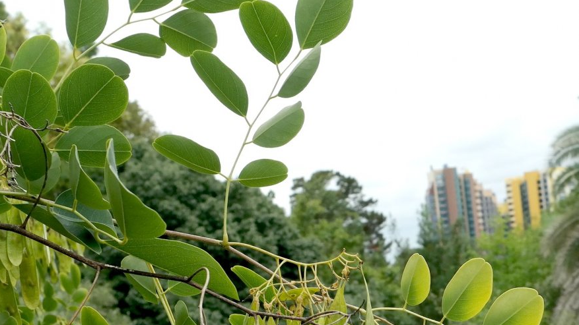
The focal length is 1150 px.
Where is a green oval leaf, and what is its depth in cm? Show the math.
Position in the image: (182, 262)
Opposite edges: (128, 240), (236, 289)
Size in the image = sqrt((236 - 128)^2 + (289 - 240)^2) = 119 px
Real size: about 6.4 cm
Depth = focal length * real size / size in the image = 1150 * 6.4 / 119 = 61.8 cm
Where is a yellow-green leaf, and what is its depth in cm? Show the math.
Position in the image: (468, 291)
Opposite edges: (451, 318), (486, 260)
Size in the image = sqrt((486 - 451)^2 + (318 - 260)^2) = 68 px
Real size: about 3.7 cm
Depth = focal length * real size / size in the image = 1150 * 3.7 / 68 = 62.6 cm
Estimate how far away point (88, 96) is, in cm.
65.1
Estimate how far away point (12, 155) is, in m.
0.64
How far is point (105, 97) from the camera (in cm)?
65.0
